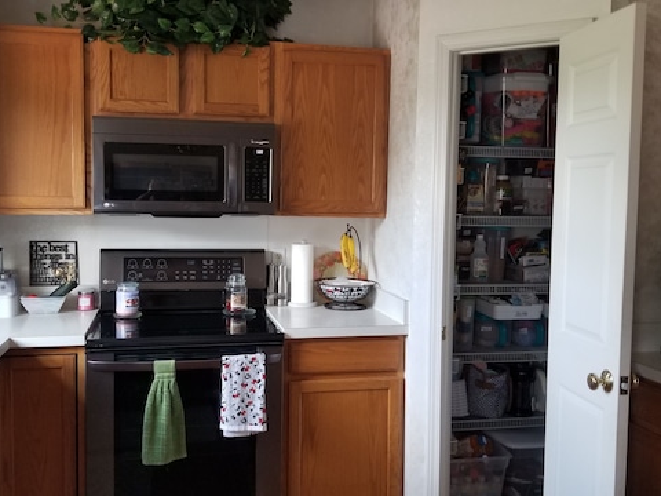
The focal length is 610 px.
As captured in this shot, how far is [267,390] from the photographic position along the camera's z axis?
2.31 metres

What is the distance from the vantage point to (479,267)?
9.58 feet

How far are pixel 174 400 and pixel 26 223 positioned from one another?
3.66 ft

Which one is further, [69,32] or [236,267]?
[236,267]

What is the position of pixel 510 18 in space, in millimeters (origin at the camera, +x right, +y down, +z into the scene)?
(624, -799, 2180)

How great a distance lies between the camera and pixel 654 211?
2.14m

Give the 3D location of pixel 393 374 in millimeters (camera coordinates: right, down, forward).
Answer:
(254, 514, 2520)

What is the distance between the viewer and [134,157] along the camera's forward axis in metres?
2.39

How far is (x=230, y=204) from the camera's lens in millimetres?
2492

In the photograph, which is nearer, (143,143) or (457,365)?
(143,143)

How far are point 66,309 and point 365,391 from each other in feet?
4.43

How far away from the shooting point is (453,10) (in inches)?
90.2

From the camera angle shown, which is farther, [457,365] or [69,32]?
[457,365]

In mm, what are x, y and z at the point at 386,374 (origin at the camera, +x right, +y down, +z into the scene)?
(225, 513, 2512)

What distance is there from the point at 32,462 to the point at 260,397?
86 cm

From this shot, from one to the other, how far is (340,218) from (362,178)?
30 cm

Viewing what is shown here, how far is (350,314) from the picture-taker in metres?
2.66

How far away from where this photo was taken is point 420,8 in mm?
2369

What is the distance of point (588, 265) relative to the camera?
1.96 meters

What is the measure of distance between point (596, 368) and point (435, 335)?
2.07 feet

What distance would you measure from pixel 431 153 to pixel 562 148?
468 mm
